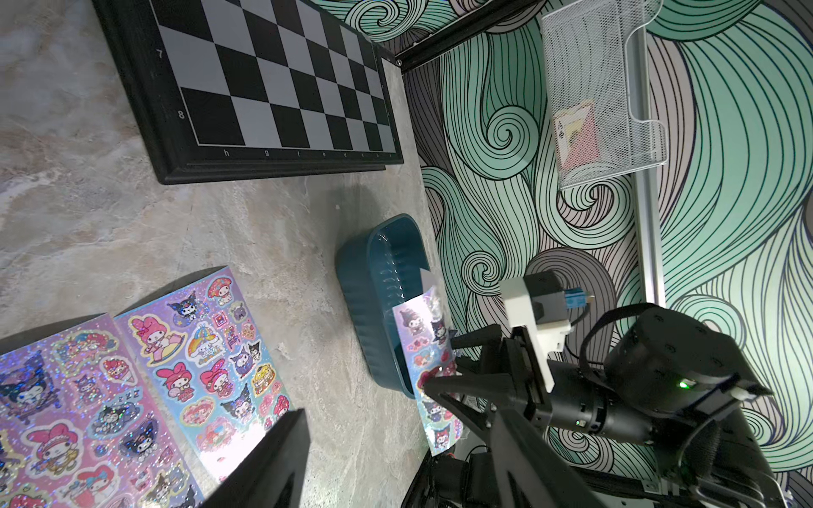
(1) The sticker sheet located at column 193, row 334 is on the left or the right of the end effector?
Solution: From what I can see, left.
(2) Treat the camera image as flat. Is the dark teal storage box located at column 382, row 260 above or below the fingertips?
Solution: In the camera image, the dark teal storage box located at column 382, row 260 is above the fingertips.
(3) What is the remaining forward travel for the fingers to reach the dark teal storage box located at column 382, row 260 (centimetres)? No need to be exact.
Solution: The dark teal storage box located at column 382, row 260: 36 cm.
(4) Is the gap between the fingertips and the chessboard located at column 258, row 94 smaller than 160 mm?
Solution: No
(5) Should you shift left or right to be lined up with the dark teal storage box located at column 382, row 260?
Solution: Left.
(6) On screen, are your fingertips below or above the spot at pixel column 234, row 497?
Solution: The fingertips appear above the spot at pixel column 234, row 497 in the shot.
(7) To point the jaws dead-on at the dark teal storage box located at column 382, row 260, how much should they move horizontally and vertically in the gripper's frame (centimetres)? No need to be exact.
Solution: In the gripper frame, pointing the fingers straight at the dark teal storage box located at column 382, row 260 calls for a shift of 3 cm to the left and 13 cm down.
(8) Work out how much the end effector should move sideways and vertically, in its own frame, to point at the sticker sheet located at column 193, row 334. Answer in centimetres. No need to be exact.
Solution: In the tool frame, pointing the fingers straight at the sticker sheet located at column 193, row 334 calls for a shift of 17 cm to the left and 7 cm down.
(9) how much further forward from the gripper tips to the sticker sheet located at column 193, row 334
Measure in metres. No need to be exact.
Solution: 0.12 m along the approach axis.
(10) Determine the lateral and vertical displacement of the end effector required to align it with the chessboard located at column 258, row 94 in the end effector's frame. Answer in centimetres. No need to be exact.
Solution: The sideways and vertical offset from the gripper's axis to the chessboard located at column 258, row 94 is 14 cm to the left and 10 cm up.
